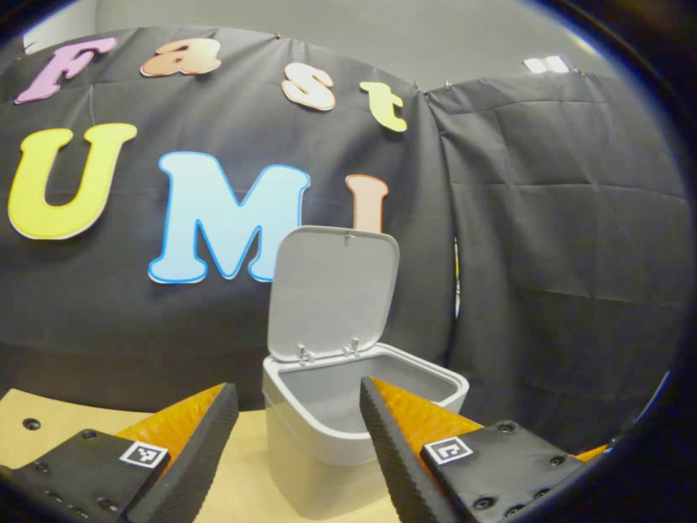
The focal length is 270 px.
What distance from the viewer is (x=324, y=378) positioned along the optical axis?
0.374m

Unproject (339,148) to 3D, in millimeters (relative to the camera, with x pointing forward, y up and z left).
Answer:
(828, 429, 15)

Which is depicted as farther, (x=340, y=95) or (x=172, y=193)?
(x=340, y=95)

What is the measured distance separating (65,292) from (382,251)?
2.225 ft

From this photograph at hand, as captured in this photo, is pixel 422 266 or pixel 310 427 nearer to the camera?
pixel 310 427

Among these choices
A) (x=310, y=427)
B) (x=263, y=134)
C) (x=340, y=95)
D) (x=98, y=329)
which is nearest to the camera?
(x=310, y=427)

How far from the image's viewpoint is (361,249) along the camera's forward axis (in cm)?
42.5

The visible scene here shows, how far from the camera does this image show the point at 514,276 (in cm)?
89.1

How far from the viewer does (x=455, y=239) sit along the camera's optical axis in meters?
1.110

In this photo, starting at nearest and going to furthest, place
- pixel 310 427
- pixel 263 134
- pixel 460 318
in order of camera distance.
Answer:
pixel 310 427 → pixel 263 134 → pixel 460 318

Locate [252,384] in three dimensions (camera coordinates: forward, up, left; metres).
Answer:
(0.624, -0.380, 0.244)

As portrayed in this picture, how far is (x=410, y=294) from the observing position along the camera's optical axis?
38.20 inches

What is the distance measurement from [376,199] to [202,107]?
2.129 feet

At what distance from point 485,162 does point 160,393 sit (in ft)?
5.036

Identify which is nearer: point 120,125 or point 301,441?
point 301,441

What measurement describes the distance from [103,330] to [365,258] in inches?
23.15

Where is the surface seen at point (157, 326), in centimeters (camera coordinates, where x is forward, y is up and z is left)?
(47.3, -17.0, 42.1)

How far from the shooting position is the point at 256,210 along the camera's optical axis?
2.058ft

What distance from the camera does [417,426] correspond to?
0.299 feet

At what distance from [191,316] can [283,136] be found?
2.006ft

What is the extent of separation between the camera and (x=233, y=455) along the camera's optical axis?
1.229 feet

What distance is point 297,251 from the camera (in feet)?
1.161

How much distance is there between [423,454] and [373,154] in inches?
40.26
